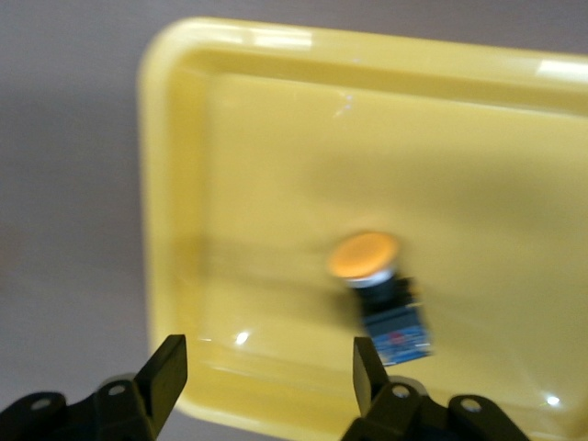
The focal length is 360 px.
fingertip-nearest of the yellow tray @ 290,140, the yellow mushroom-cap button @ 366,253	the yellow mushroom-cap button
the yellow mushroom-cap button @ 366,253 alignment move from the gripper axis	right by 5.1 cm, up by 3.7 cm
